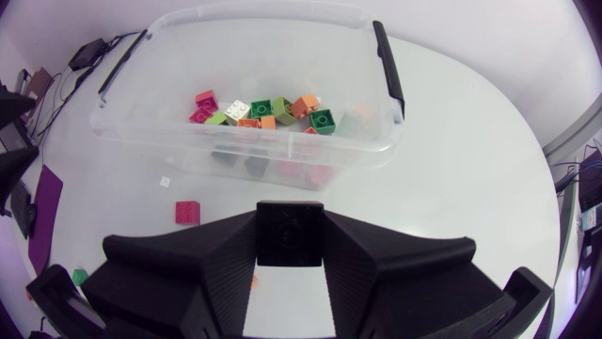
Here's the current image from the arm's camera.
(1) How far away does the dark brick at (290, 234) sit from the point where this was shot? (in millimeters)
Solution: The distance between the lens and the dark brick at (290, 234) is 97 mm.
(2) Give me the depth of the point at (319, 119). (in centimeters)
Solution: In this image, the depth of the point at (319, 119) is roughly 30.7 cm.
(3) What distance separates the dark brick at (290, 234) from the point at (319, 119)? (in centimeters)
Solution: A straight line from the dark brick at (290, 234) to the point at (319, 119) would be 23.3 cm long.
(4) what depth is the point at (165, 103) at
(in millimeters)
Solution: In camera coordinates, the point at (165, 103) has a depth of 258 mm.
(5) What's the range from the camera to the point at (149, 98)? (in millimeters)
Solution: The point at (149, 98) has a depth from the camera of 224 mm.
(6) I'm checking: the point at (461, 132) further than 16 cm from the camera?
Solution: Yes.
